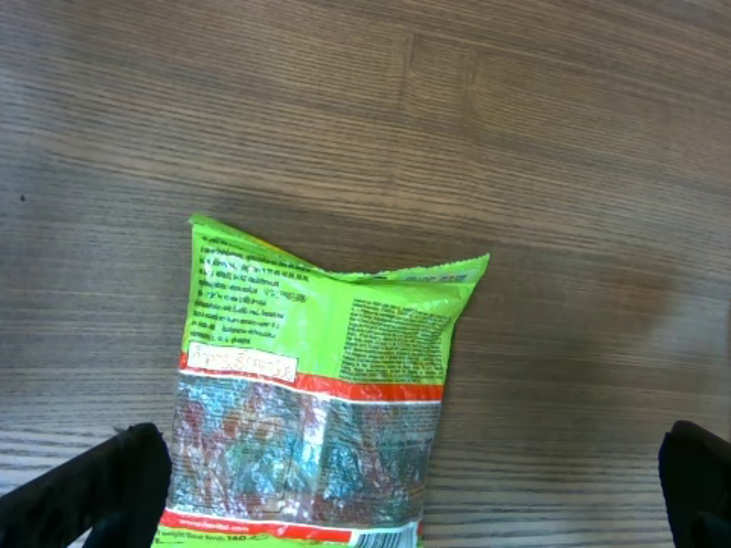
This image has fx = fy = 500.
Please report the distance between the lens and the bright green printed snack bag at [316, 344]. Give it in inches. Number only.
9.0
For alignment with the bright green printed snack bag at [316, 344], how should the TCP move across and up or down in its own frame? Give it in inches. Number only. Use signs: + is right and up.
-1.8, -2.3
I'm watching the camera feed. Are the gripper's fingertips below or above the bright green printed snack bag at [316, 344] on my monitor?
Below.
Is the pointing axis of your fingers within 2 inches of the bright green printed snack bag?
No.
